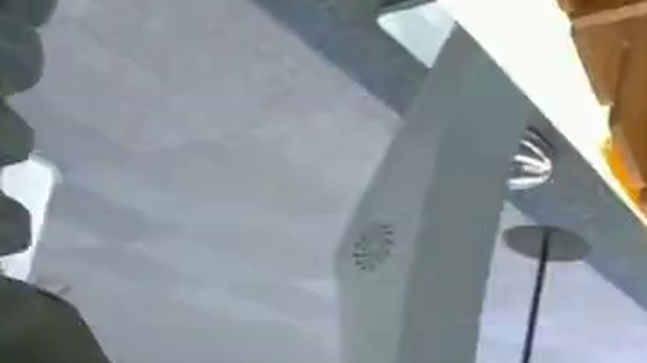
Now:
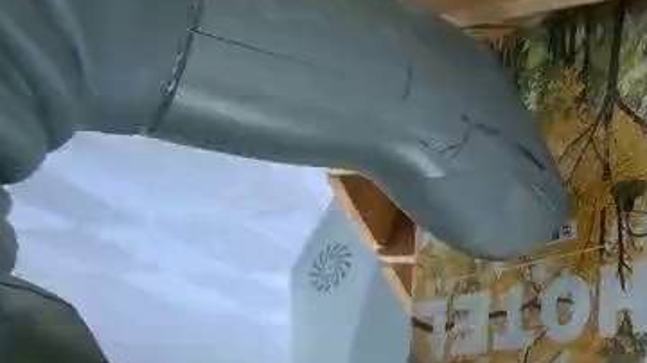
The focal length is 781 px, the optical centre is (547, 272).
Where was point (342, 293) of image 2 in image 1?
[386, 274]
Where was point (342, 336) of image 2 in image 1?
[400, 317]
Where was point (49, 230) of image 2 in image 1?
[96, 252]
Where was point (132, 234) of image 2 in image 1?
[176, 249]
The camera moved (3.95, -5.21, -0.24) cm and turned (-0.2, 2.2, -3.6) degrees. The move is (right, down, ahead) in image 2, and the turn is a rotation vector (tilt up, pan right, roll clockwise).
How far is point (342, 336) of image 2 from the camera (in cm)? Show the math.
Match in image 1: (400, 317)
Lens distortion: small
Without the rotation = (400, 317) rotated by (0.2, -2.2, 3.6) degrees = (366, 304)
Parallax in y = 304 - 336 = -32 px
Pixels from centre = 304 - 272 = 32 px
Depth = (focal length * move down - pixels from centre * move ahead) / parallax = (781 * (-5.21) - 32 * (-0.24)) / (-32) = (-4069.01 - (-7.68)) / (-32) = -4061.33 / (-32) = 126.9 cm
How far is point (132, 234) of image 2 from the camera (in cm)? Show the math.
Match in image 1: (176, 249)
Lens distortion: small
Without the rotation = (176, 249) rotated by (0.2, -2.2, 3.6) degrees = (141, 221)
Parallax in y = 221 - 234 = -13 px
Pixels from centre = 221 - 272 = -51 px
Depth = (focal length * move down - pixels from centre * move ahead) / parallax = (781 * (-5.21) - (-51) * (-0.24)) / (-13) = (-4069.01 - 12.24) / (-13) = -4081.25 / (-13) = 313.9 cm
